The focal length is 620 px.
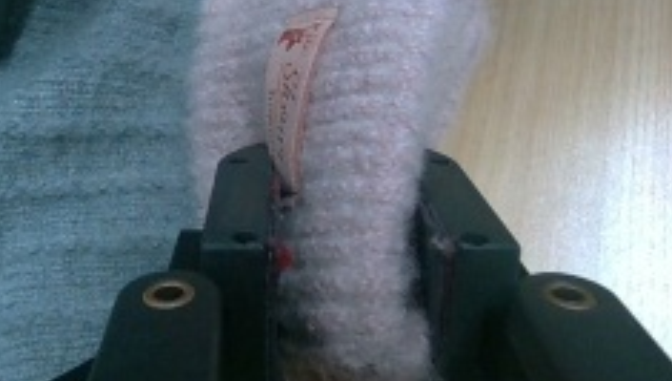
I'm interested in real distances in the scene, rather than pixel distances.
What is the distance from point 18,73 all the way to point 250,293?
10.1 centimetres

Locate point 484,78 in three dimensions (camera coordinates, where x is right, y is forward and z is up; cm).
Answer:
(4.6, 20.2, 3.6)

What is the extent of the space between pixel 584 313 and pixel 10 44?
0.138m

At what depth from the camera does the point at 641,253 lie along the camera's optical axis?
174mm

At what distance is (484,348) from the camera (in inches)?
3.19

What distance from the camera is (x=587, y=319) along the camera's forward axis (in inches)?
2.77

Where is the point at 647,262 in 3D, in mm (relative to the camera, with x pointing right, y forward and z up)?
(82, 173, -19)

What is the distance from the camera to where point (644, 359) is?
0.210 feet

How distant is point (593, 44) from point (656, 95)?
25 millimetres

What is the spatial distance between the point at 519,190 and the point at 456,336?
11.3cm

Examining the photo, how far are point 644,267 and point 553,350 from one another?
0.400 ft

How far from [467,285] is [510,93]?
0.133 m

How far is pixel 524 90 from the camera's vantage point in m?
0.199

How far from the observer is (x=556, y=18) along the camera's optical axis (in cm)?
20.9

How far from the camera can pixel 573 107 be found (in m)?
0.194

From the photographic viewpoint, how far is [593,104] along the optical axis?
0.637 feet

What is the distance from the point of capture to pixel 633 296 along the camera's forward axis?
169mm

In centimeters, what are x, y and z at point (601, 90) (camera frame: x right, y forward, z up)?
(8.0, 19.6, 3.0)
